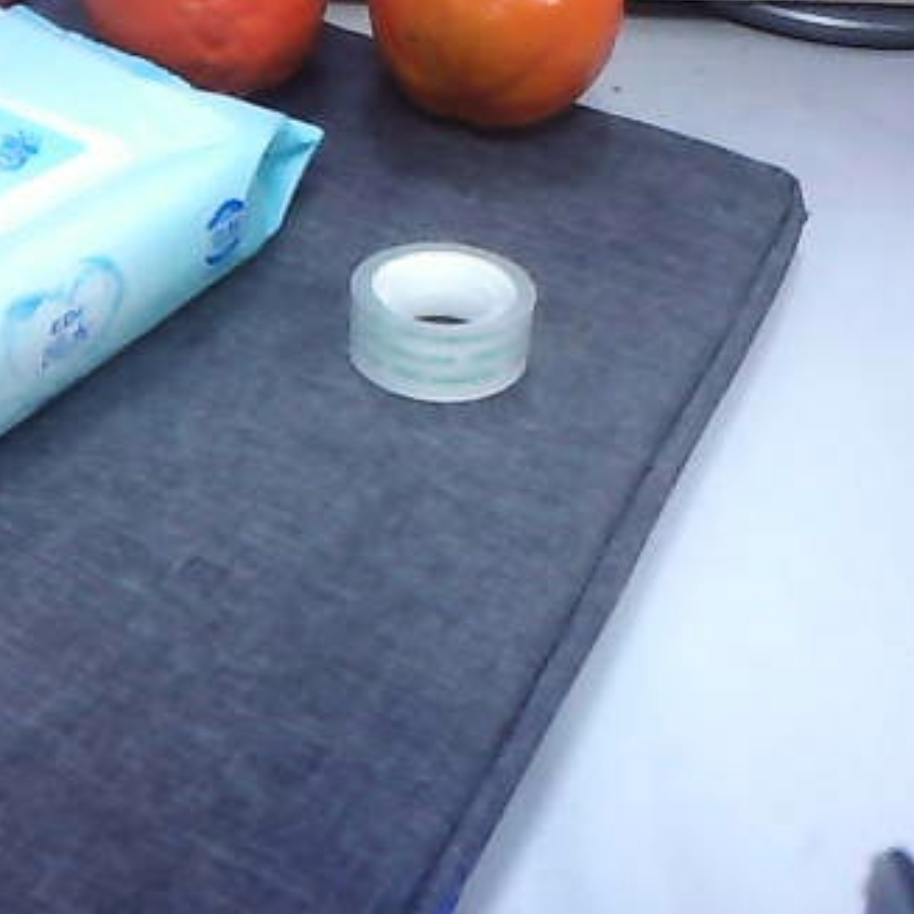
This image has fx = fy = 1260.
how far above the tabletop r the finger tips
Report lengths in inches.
I'd estimate 5 in.

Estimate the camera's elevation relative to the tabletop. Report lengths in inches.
The camera is at 9 in.

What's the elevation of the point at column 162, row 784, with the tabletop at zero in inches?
It's 1 in up.

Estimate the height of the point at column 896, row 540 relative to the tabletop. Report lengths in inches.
It's 0 in up.

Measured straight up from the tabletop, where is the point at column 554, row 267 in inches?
Its height is 1 in.

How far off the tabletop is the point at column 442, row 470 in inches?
Its height is 1 in.

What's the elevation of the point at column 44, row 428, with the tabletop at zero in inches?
It's 1 in up.

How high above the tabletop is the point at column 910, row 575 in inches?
It's 0 in up.

